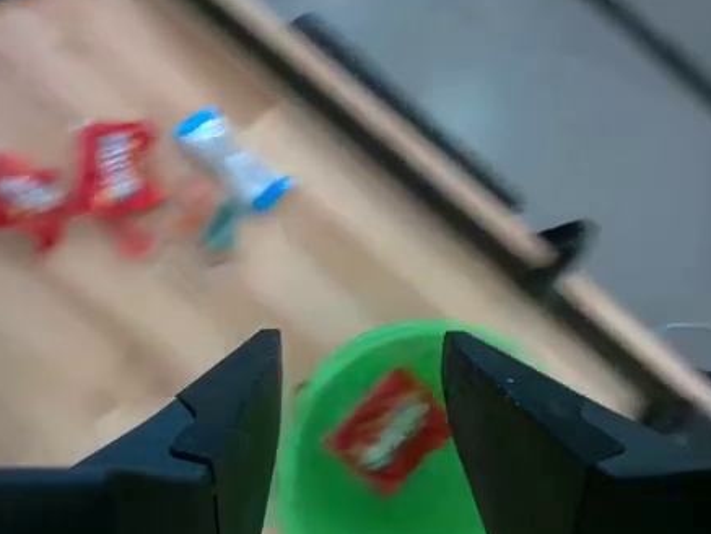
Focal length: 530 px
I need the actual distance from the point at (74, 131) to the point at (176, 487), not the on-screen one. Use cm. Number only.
43.8

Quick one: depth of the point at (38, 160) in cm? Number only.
40.2

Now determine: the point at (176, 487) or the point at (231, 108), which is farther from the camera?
point at (231, 108)

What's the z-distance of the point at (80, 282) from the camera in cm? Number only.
39.3

